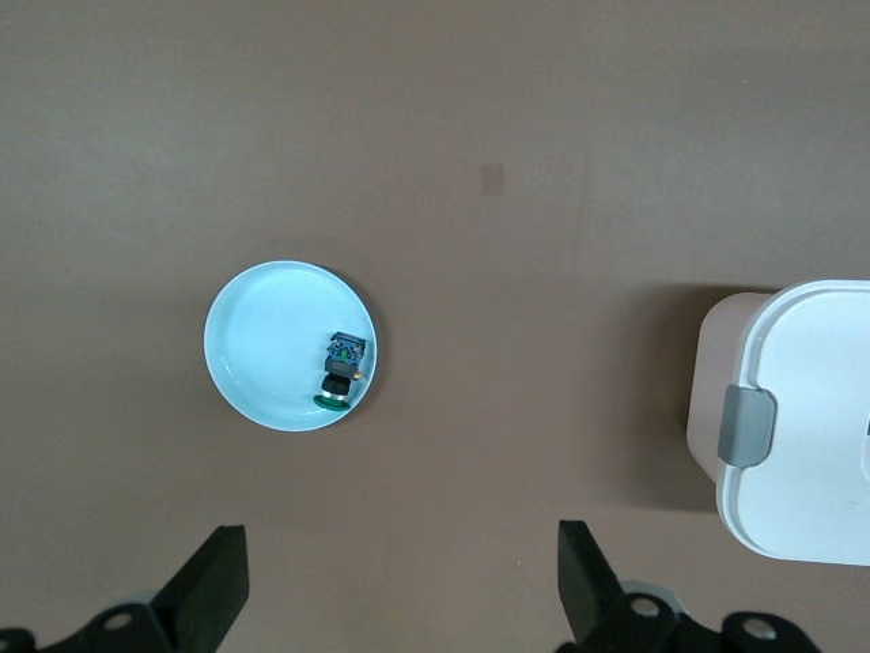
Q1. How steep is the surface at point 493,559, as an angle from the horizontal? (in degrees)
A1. 0

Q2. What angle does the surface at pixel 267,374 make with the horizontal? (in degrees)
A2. 2

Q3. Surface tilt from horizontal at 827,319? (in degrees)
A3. 2

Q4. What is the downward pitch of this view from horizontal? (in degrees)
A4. 80

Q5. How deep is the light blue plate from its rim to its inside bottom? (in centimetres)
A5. 1.6

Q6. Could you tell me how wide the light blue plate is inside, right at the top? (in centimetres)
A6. 16.7

